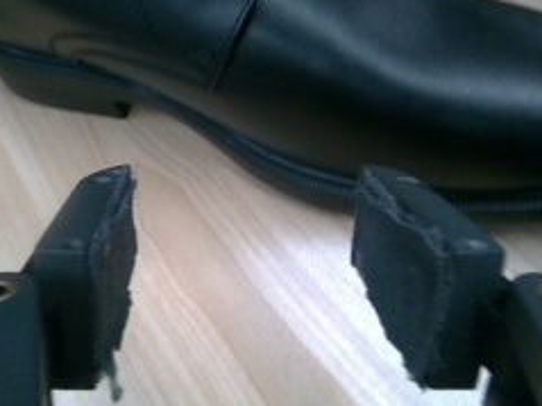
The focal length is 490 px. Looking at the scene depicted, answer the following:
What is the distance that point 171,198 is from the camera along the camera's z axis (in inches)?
8.00

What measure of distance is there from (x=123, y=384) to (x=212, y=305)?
4.1 cm

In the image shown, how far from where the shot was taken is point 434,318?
81 millimetres

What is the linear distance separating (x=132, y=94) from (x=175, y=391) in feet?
0.391

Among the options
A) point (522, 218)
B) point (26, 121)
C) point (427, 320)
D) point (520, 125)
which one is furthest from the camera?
point (26, 121)

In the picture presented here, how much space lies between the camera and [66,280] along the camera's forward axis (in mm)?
66

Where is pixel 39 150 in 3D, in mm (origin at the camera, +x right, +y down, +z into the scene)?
(-111, -25, 223)

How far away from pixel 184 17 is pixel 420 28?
76mm

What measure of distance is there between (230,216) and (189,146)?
0.134ft

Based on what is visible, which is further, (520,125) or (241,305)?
(241,305)

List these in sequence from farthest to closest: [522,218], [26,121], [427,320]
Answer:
[26,121]
[522,218]
[427,320]

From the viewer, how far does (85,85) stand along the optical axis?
0.208 m

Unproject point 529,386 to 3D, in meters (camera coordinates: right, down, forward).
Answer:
(0.034, 0.024, 0.072)

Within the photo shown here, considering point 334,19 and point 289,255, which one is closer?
point 334,19

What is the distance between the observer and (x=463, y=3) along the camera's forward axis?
0.168 metres

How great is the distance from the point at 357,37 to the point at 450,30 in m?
0.030

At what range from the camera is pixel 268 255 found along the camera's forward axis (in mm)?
187

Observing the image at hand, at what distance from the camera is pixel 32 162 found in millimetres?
221

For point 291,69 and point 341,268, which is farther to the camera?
point 341,268

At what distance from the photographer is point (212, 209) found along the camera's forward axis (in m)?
0.199

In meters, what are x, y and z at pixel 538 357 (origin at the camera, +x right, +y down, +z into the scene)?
(0.032, 0.019, 0.066)

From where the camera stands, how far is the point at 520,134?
15.3 centimetres

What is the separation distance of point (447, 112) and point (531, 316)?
0.096 m
